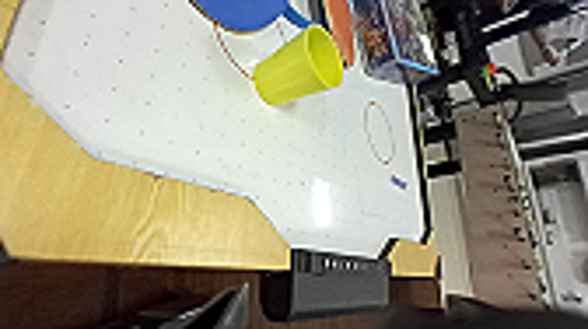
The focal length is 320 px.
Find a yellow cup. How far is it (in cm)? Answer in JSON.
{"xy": [299, 71], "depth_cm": 33.4}
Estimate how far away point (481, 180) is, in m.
1.865
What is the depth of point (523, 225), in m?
1.705
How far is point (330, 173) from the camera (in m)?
0.457
